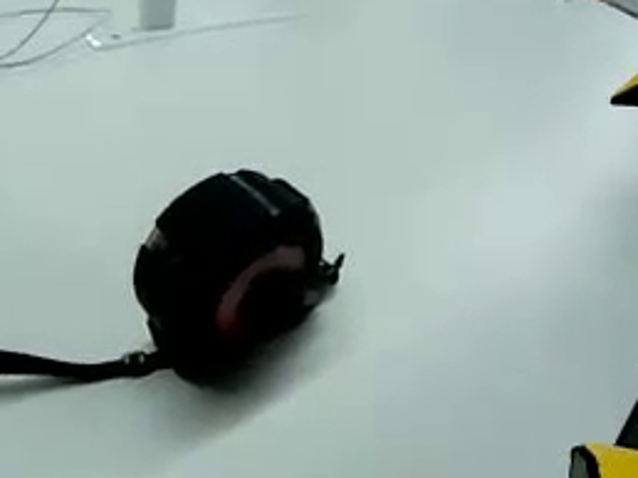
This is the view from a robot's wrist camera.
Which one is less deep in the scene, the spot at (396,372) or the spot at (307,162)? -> spot at (396,372)
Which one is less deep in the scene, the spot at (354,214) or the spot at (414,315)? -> spot at (414,315)
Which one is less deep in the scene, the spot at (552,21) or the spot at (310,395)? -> spot at (310,395)
